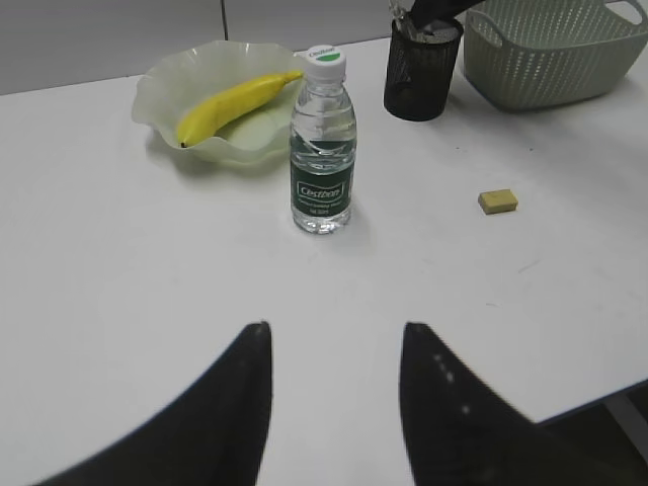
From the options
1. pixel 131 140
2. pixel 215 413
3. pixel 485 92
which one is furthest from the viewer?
pixel 485 92

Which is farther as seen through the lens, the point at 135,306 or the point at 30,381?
the point at 135,306

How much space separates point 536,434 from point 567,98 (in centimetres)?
62.6

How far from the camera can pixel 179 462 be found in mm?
65

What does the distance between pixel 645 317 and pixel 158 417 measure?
1.474 feet

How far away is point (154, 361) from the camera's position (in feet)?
1.246

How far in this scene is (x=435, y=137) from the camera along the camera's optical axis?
0.583 metres

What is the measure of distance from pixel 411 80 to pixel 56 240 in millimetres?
406

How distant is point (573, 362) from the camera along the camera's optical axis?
38.6 cm

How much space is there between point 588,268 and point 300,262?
26.0 cm

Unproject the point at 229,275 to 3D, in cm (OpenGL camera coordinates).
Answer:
(-8.3, -4.5, -43.7)

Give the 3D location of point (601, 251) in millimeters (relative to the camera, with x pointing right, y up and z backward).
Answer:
(257, -25, -465)

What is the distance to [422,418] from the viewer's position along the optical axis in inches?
3.82

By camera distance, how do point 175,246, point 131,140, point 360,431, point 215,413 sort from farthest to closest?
point 131,140, point 175,246, point 360,431, point 215,413

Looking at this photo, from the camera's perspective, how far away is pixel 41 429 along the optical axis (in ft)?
1.125

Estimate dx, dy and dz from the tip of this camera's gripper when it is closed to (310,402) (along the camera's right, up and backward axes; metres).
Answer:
(-0.013, -0.092, -0.239)

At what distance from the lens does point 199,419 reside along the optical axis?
0.077m

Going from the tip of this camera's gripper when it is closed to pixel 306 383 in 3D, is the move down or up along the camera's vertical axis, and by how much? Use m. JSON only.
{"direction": "down", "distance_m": 0.082}

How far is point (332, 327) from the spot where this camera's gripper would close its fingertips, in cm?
28.7

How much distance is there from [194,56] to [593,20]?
0.536 m

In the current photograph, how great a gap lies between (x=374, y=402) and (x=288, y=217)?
0.655ft

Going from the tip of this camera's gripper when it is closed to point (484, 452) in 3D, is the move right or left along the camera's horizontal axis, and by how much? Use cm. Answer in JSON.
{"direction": "right", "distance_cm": 1.9}

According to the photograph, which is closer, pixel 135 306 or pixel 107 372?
pixel 107 372

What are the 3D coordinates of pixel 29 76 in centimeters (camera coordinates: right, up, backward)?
(-36.4, 18.4, -62.2)

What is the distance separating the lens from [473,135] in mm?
588

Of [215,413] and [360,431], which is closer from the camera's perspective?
[215,413]

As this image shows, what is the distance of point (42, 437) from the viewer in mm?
339
